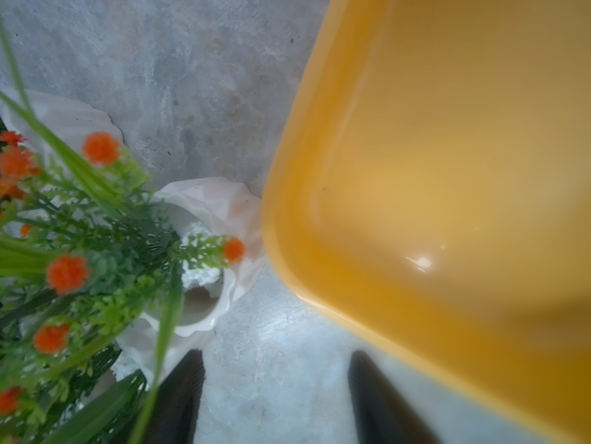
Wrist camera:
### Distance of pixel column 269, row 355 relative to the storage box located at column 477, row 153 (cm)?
23.1 centimeters

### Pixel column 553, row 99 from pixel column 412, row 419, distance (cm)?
20.8 centimeters

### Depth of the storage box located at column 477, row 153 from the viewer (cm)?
18.0 centimeters

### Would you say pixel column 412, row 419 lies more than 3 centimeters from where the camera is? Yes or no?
yes

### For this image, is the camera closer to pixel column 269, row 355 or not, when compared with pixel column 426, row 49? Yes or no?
no

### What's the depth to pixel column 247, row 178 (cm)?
20.9 centimeters

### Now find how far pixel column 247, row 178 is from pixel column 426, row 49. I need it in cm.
15.4 centimeters

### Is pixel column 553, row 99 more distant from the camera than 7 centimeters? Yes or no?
yes

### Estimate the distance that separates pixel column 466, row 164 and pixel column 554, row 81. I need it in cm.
6.4 centimeters

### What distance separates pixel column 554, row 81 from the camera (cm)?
16.6 centimeters

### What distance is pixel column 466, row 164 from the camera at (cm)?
18.2 centimeters

